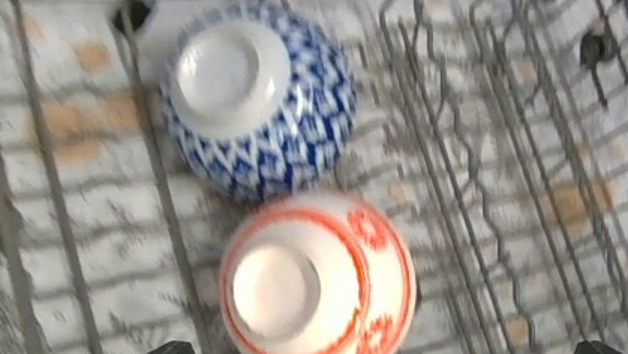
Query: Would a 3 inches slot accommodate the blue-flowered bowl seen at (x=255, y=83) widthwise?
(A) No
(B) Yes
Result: (A) No
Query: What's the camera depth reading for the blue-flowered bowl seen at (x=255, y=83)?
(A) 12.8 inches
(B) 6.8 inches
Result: (A) 12.8 inches
